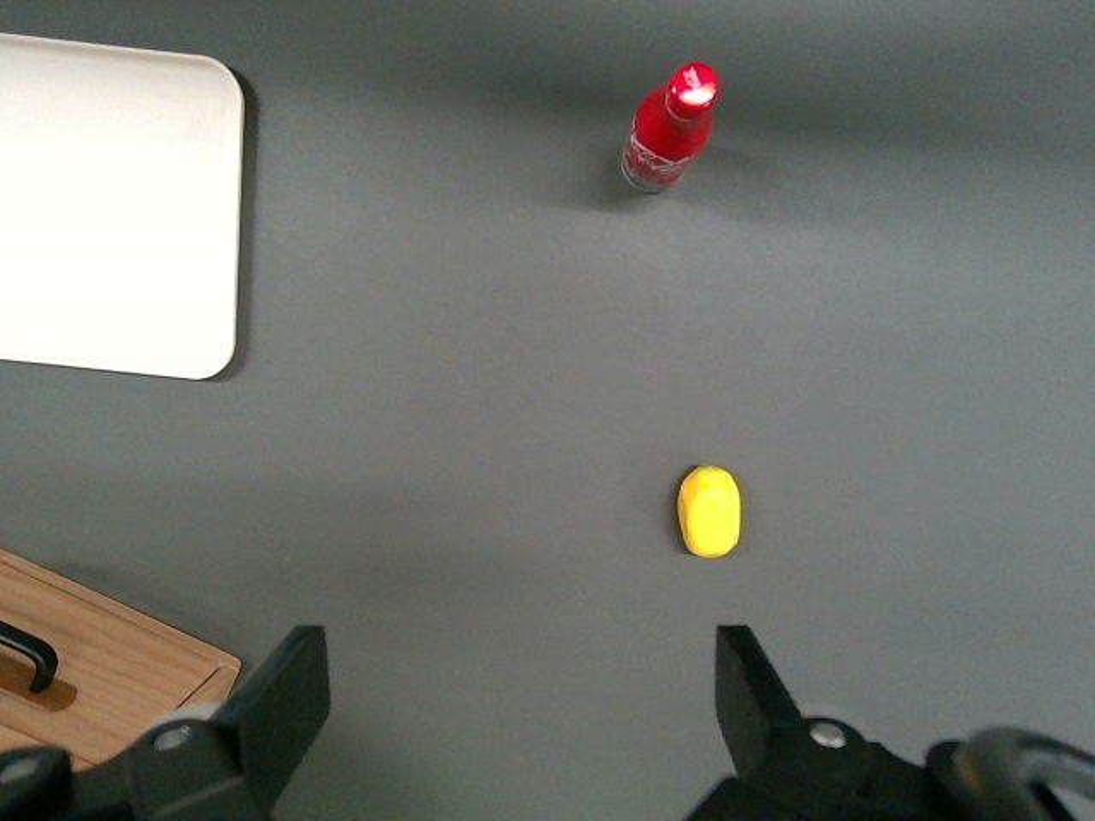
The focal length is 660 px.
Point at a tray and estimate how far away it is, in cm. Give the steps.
Pixel: (112, 206)
Endpoints: (113, 369), (123, 48)
Size in the image = √((123 - 113)² + (369 - 48)²) = 321 px
True size ≈ 26.9 cm
Distance from the camera = focal length × true size / size in the image = 660 × 26.9 / 321 = 55.3 cm
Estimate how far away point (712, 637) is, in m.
0.612
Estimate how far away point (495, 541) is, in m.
0.600
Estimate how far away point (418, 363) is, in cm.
57.7
